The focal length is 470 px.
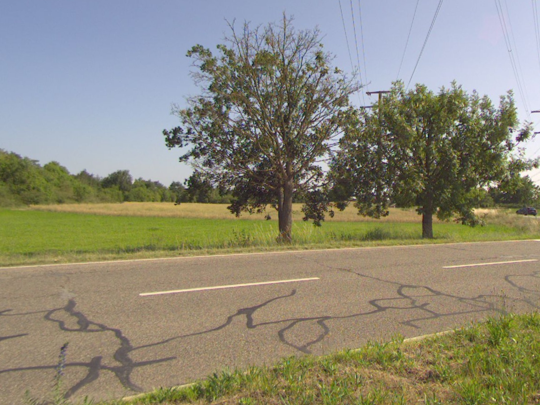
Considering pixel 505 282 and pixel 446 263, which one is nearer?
pixel 505 282

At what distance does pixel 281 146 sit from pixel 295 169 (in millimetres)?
840

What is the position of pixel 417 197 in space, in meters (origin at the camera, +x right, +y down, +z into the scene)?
(5.31, -0.18, 16.33)

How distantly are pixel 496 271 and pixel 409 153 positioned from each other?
930cm

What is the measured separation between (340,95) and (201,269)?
24.7ft

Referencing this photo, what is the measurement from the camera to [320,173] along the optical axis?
15732 millimetres

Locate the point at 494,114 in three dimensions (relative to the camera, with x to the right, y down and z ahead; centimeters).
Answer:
(884, -334, 1760)

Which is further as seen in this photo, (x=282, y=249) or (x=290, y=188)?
(x=290, y=188)

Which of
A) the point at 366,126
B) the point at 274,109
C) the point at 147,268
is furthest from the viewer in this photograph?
the point at 366,126

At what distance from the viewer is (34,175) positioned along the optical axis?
7988 cm

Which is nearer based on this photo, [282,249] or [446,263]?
[446,263]

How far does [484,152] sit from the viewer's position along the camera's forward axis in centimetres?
1659

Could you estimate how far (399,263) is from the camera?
363 inches

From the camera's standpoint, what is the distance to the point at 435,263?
927cm

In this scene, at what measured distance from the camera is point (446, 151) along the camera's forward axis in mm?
15628

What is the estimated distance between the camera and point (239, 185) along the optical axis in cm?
1558

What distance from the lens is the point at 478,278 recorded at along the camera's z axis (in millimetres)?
7714

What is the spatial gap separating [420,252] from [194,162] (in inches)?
254

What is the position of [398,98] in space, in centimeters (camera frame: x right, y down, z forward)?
(531, -413, 1877)

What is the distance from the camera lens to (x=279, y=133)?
14.3 metres

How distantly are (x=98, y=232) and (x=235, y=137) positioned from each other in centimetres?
1289

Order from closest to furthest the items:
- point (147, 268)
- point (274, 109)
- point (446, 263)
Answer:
point (147, 268), point (446, 263), point (274, 109)

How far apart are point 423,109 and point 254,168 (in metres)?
6.18
